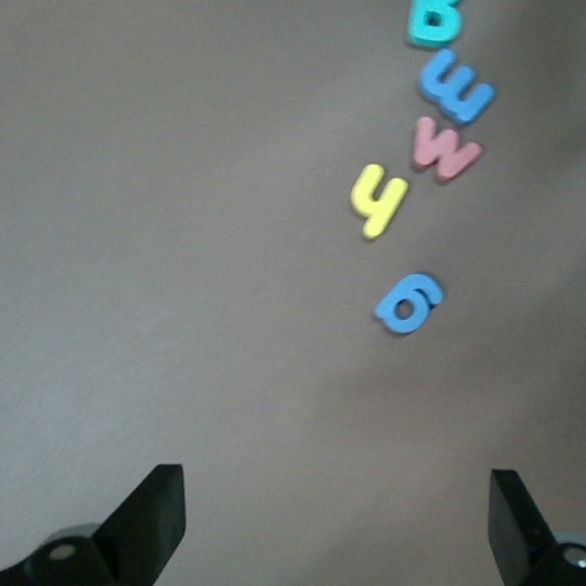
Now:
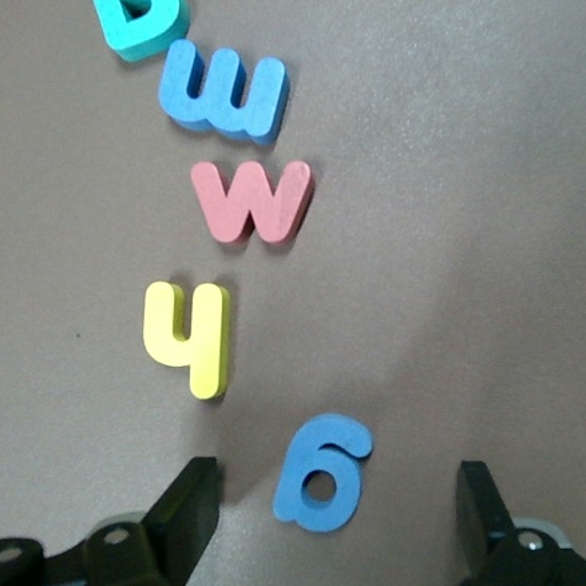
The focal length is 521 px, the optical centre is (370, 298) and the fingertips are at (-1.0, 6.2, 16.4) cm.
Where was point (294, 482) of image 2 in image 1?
[393, 299]
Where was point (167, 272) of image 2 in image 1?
[378, 162]
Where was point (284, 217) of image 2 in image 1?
[454, 167]
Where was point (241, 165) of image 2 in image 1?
[447, 129]
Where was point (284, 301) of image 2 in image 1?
[430, 208]
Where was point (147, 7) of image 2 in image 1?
[439, 23]
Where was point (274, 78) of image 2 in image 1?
[485, 95]
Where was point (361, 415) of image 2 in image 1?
[442, 283]
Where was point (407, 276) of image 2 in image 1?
[498, 227]
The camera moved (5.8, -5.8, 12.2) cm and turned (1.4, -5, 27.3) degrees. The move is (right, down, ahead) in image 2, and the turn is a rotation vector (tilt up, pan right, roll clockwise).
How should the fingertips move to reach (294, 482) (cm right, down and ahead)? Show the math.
In image 1: (393, 299)
Lens distortion: small
Corrected for the turn = (393, 299) rotated by (-1.4, 5, -27.3) degrees = (438, 290)
Disparity in y = 290 - 482 = -192 px
Pixels from centre = 290 - 298 = -8 px
Depth = (focal length * move down - pixels from centre * move ahead) / disparity = (521 * (-5.8) - (-8) * 12.2) / (-192) = (-3021.8 - (-97.6)) / (-192) = -2924.2 / (-192) = 15.2 cm
Right of the camera = (x - centre x) * depth / focal length = (294 - 370) * 15.2 / 521 = -2.2 cm
Down from the camera = (y - centre y) * depth / focal length = (482 - 298) * 15.2 / 521 = 5.4 cm
From the fingertips = (right, down, depth) - fingertips = (-2.2, 5.4, 15.2) - (-1.0, 6.2, 16.4) = (-1.2, -0.8, -1.2) cm
Is that point where the fingertips would close? yes
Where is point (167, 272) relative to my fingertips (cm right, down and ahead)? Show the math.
In image 1: (378, 162)
Lens distortion: small
Corrected for the turn = (378, 162) rotated by (-1.4, 5, -27.3) degrees = (362, 176)
Disparity in x = 362 - 167 = 195 px
Pixels from centre = 362 - 370 = -8 px
Depth = (focal length * move right - pixels from centre * move ahead) / disparity = (521 * 5.8 - (-8) * 12.2) / 195 = (3021.8 - (-97.6)) / 195 = 3119.4 / 195 = 16.0 cm
Right of the camera = (x - centre x) * depth / focal length = (167 - 370) * 16.0 / 521 = -6.2 cm
Down from the camera = (y - centre y) * depth / focal length = (272 - 298) * 16.0 / 521 = -0.8 cm
From the fingertips = (right, down, depth) - fingertips = (-6.2, -0.8, 16.0) - (-1.0, 6.2, 16.4) = (-5.2, -7.0, -0.4) cm
Is that point where the fingertips would close? no
